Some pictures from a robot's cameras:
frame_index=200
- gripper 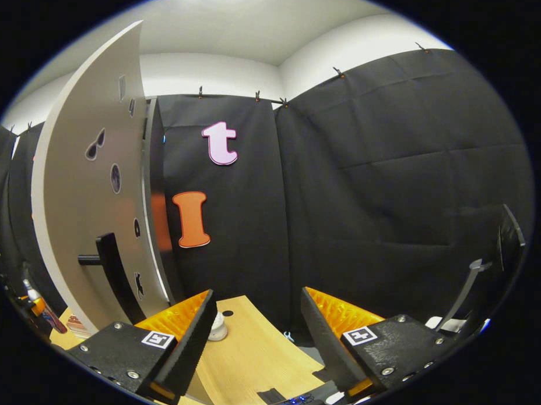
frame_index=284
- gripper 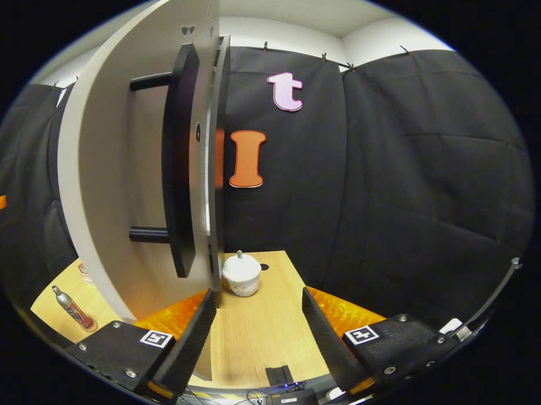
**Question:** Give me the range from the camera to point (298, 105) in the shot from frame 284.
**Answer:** roughly 0.513m

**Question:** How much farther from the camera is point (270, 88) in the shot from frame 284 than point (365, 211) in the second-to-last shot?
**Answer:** 0.257m

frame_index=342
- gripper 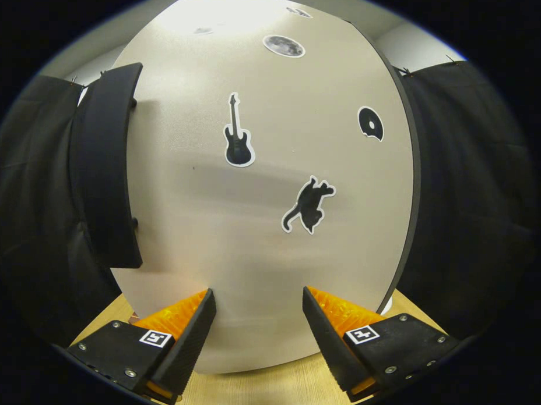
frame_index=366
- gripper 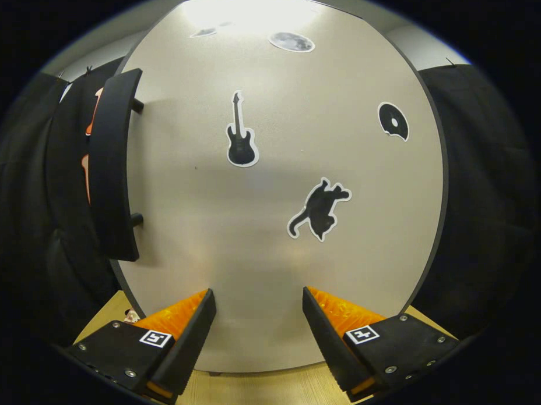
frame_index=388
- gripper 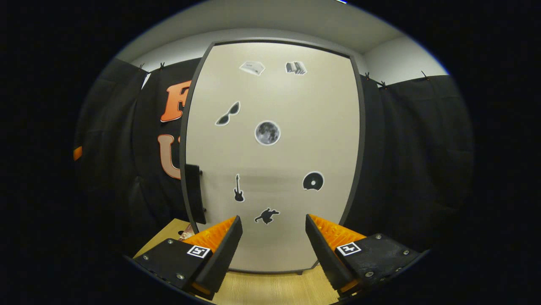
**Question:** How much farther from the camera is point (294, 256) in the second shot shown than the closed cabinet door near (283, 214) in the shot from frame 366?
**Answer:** 0.523m

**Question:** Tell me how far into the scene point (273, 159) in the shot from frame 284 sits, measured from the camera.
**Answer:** roughly 0.551m

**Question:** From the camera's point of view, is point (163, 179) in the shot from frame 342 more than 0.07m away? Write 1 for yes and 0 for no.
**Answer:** 1

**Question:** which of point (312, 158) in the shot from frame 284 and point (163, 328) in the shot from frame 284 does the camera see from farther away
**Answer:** point (312, 158) in the shot from frame 284

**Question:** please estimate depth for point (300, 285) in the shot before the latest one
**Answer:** roughly 0.147m

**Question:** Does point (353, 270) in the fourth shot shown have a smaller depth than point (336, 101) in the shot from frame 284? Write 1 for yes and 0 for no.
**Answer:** 1

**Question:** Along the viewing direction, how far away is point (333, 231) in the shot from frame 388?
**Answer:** roughly 0.085m

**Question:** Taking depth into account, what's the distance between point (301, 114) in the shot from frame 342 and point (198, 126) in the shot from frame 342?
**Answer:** roughly 0.071m

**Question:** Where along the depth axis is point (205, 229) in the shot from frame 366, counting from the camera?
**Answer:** roughly 0.132m

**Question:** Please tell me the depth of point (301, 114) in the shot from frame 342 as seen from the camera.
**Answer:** roughly 0.118m

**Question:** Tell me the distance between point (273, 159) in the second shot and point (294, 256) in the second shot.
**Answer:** roughly 0.397m

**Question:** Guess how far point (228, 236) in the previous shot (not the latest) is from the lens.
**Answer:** roughly 0.136m

